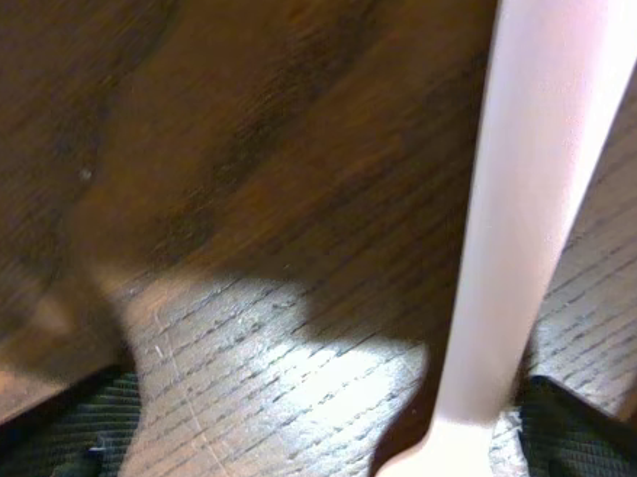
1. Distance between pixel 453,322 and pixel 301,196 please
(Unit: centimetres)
3.9 cm
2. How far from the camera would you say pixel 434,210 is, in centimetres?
8.4 cm
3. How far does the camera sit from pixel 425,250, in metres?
0.087 m
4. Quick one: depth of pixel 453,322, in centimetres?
9.1 cm
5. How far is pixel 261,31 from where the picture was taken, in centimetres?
7.4 cm
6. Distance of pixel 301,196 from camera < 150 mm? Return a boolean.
true
